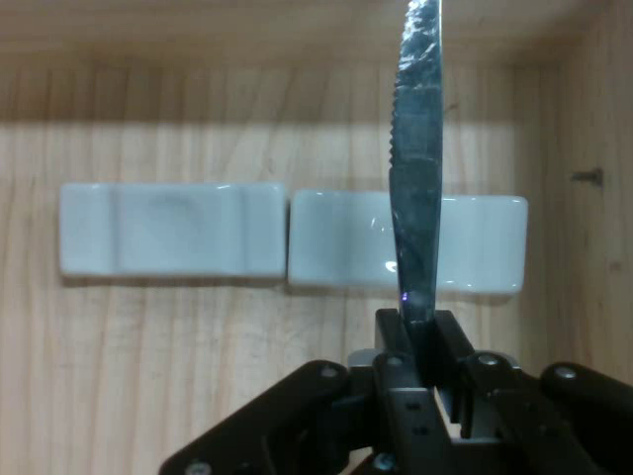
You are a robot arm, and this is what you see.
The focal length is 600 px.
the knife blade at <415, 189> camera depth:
17.0 centimetres
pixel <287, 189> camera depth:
30.7 centimetres
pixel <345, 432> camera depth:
13.2 centimetres
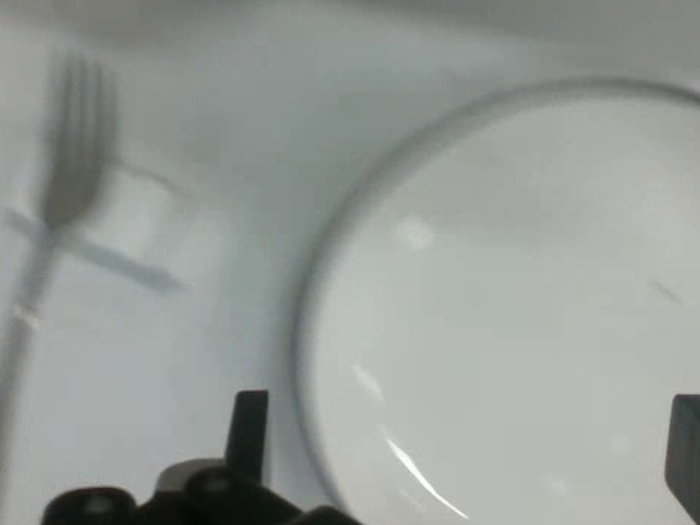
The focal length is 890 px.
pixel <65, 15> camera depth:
35.0 centimetres
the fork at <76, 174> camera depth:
34.1 centimetres
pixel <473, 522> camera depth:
30.4 centimetres
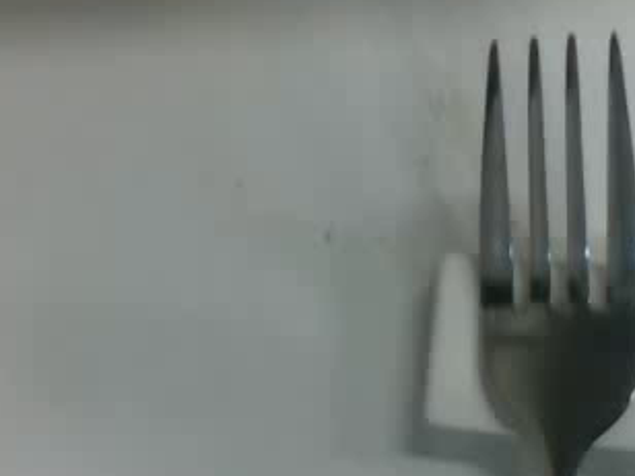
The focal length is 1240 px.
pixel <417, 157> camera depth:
23.6 centimetres
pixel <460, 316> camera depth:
22.8 centimetres
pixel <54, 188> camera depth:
25.3 centimetres
